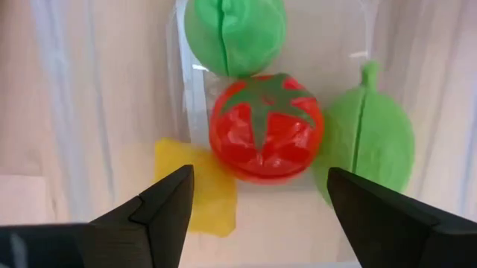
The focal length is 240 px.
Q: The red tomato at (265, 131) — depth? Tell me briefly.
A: It's about 8.9 centimetres away.
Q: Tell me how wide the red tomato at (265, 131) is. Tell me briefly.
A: Around 4.6 centimetres, I'd say.
